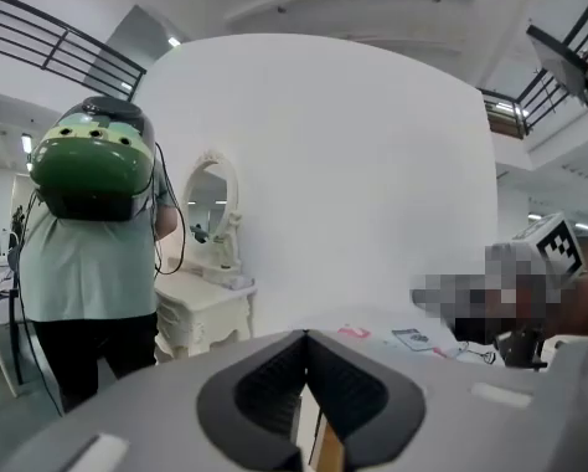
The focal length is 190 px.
Between the surface at (313,140) and the surface at (453,217), the more distant from the lens is the surface at (313,140).
Checking the surface at (405,301) against the surface at (290,237), the one with less depth is the surface at (405,301).
The surface at (205,225) lies at a distance from the surface at (405,301) of about 1.341 metres.
The surface at (258,217) is at a depth of 1.103 metres.
The surface at (205,225) sits 1.301 metres from the camera.
Measured from the camera, the surface at (299,215) is 1.006 metres away.
The vector from the surface at (290,237) to the surface at (313,140) has a length of 0.566 metres.
The Euclidean distance from the surface at (299,215) to the surface at (258,217) measures 0.258 metres.
